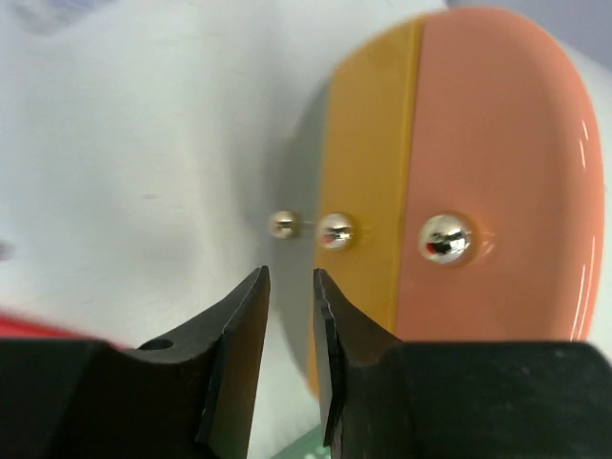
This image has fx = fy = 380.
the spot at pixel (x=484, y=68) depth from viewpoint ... 15.2 cm.
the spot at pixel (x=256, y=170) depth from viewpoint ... 33.3 cm.
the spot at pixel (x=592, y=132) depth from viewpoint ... 12.5 cm.
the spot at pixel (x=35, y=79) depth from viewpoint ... 26.0 cm.
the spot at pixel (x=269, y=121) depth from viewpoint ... 33.7 cm.
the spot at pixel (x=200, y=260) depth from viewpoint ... 31.5 cm.
